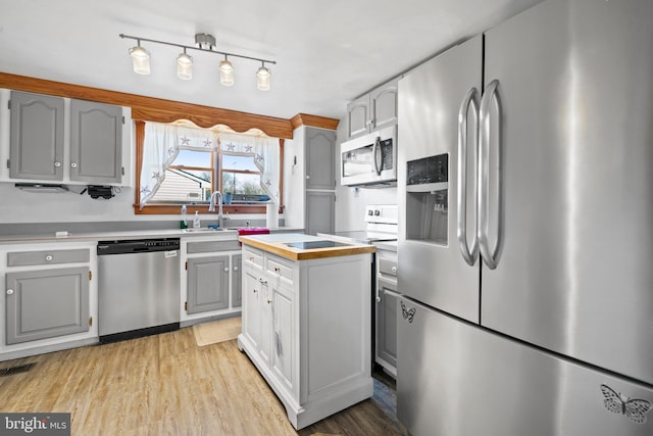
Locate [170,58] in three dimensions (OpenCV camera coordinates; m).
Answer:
(-1.23, -1.26, 2.42)

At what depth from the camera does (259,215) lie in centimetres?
416

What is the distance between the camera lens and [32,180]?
2.72m

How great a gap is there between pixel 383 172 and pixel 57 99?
3023 millimetres

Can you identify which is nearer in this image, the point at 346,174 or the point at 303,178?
the point at 346,174

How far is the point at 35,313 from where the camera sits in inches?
99.7

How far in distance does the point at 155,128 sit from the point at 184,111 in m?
0.37

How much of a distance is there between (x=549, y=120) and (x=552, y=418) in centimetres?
99

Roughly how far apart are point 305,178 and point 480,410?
9.99ft

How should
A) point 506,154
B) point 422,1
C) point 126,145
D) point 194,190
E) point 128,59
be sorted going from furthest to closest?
point 194,190
point 126,145
point 128,59
point 422,1
point 506,154

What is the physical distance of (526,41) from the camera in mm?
1077

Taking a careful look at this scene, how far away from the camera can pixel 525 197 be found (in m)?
1.08

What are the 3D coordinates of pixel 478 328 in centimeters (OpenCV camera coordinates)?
(63, 46, 126)

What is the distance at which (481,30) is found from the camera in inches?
79.4

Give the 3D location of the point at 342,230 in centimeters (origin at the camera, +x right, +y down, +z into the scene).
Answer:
(20, 16, 395)

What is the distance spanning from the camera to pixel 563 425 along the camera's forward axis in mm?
991

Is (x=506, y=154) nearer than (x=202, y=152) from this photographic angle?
Yes

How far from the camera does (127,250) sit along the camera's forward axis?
2.84 m

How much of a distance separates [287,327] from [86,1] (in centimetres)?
222

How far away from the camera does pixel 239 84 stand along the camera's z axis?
9.56 ft

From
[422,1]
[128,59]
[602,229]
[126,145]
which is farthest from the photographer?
[126,145]

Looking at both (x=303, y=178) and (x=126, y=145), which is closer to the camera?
(x=126, y=145)

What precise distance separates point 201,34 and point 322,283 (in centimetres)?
183
